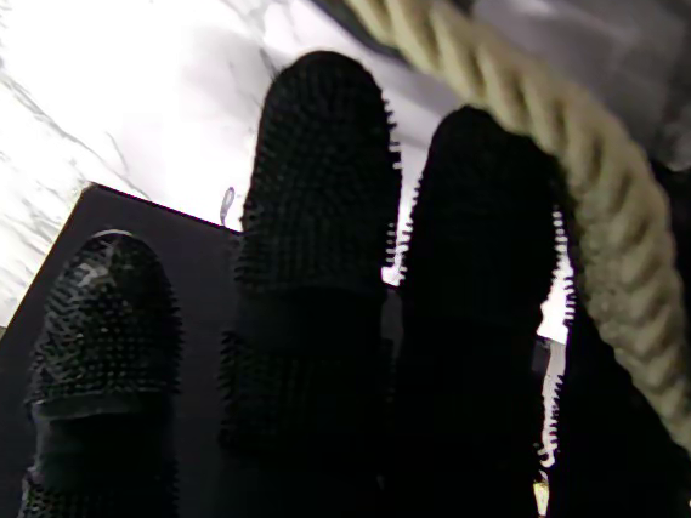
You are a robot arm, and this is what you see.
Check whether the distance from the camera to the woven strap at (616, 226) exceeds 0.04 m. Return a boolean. true
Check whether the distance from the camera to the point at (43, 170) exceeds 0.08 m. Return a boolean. true
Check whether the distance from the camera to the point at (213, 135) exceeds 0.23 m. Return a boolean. false
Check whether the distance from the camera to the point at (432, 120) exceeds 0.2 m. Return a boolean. false
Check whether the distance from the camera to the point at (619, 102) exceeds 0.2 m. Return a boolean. false
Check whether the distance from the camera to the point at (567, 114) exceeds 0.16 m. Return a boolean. false
